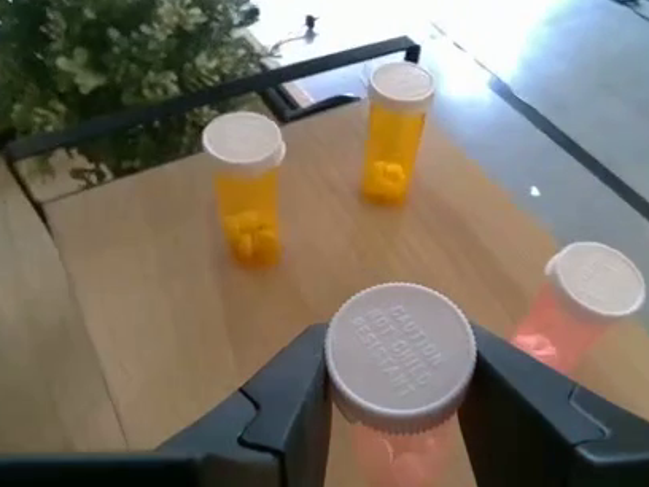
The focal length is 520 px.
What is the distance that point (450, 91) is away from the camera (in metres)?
1.939

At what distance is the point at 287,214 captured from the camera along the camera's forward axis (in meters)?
0.237

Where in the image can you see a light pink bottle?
[398,385]

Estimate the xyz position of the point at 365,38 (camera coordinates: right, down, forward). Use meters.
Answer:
(0.169, -0.839, 2.127)

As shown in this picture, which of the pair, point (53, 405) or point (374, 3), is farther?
point (374, 3)

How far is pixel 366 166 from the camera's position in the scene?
237 millimetres

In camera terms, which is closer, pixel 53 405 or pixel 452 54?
pixel 53 405

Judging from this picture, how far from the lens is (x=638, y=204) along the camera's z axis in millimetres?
1610

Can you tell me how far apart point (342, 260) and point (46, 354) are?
240mm

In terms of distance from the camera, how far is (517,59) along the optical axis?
2.096 metres

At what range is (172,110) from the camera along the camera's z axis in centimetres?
23.2

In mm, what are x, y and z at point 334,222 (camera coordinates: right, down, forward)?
(5, -10, 236)

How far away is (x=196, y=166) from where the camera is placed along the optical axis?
0.833ft

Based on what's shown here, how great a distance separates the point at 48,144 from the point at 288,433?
19.6cm

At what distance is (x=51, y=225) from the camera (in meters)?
0.229

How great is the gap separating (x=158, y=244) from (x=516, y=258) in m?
0.157

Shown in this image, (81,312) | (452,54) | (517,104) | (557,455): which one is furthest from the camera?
(452,54)

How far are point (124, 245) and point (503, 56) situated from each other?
7.181 ft
